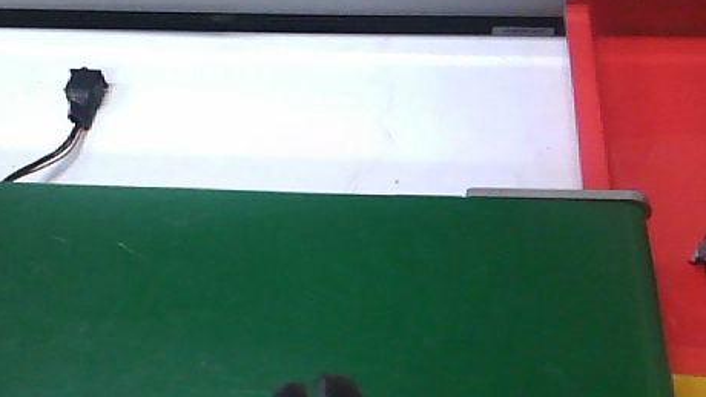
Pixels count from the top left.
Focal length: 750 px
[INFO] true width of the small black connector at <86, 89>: 22 mm
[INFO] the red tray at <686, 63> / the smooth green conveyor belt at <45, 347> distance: 393 mm
